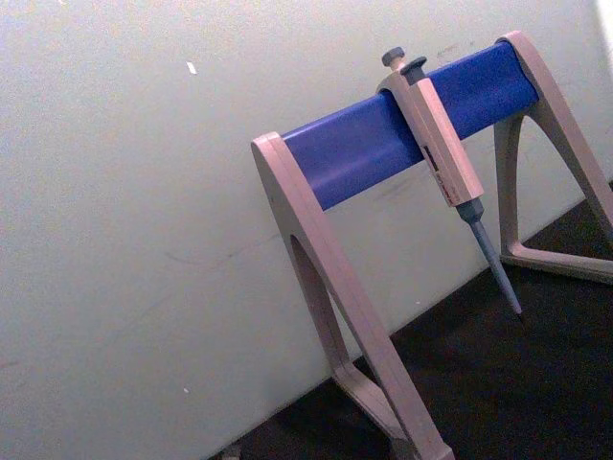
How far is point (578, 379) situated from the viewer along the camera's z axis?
0.780 ft

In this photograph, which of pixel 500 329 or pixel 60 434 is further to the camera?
pixel 60 434

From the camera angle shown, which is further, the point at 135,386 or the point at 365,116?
the point at 135,386

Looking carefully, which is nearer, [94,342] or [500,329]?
[500,329]

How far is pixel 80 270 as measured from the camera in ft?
1.114

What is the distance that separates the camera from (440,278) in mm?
467

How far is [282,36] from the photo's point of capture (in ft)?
1.188

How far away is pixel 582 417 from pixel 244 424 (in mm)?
323

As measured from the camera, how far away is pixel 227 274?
38.5 cm

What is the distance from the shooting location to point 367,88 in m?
0.403

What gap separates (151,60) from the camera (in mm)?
329

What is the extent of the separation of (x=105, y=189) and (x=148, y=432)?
252 millimetres

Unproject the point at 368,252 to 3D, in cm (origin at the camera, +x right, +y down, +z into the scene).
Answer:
(6.8, 3.2, 42.7)

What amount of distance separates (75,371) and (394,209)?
0.362 meters

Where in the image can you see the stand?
[402,133]

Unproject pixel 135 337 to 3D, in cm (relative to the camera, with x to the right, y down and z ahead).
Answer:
(-16.8, 11.1, 36.6)

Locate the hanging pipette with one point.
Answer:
(445,153)

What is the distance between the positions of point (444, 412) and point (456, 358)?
5.5 cm

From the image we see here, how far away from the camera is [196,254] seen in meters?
0.372
